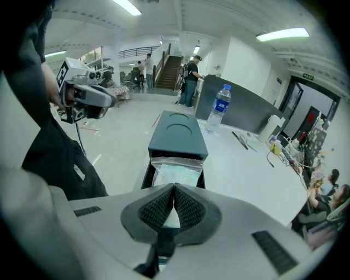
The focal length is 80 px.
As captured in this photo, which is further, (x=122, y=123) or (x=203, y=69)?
(x=203, y=69)

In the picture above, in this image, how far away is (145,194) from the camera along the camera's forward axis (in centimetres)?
7.5

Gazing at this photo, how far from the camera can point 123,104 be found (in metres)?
2.124

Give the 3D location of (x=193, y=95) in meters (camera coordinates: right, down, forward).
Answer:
(0.691, -1.606, 2.686)

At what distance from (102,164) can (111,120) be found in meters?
1.114

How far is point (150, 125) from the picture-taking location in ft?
5.071

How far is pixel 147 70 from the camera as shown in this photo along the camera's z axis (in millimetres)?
2668

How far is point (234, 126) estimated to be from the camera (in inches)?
18.07

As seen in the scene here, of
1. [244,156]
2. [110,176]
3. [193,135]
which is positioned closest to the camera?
[193,135]

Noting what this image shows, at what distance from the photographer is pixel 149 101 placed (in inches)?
101.23

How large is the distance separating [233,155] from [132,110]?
89.86 inches

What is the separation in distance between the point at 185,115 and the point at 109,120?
1865 millimetres

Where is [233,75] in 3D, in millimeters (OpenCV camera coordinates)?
(1475, -1638, 1477)

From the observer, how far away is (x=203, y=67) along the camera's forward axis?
2405 millimetres

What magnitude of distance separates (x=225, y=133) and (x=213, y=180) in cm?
30.2

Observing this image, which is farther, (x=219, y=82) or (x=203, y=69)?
(x=203, y=69)

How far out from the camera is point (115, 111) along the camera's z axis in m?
1.773
